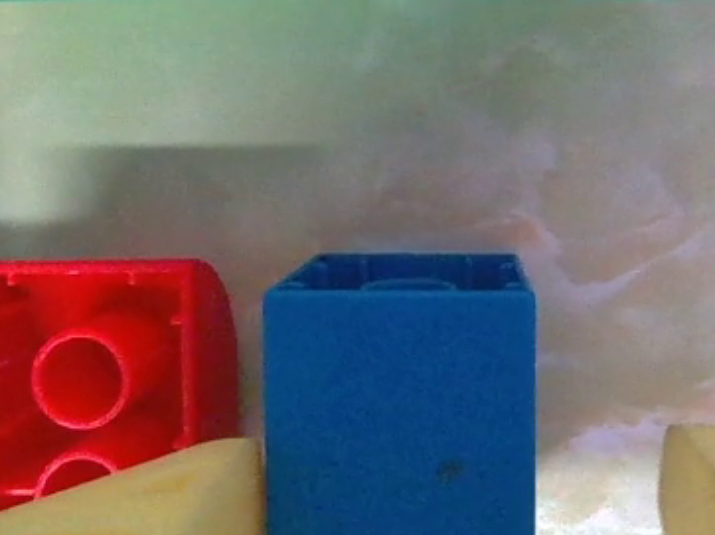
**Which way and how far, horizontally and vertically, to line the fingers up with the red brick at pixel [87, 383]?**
Left by 5.1 centimeters; up by 0.2 centimeters

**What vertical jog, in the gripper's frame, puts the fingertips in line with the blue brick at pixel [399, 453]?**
Up by 0.7 centimeters

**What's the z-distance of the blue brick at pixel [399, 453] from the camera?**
8.6 centimeters

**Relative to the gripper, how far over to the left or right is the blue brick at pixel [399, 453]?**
Left by 0.7 centimeters

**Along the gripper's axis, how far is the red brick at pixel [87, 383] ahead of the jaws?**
1.3 centimeters

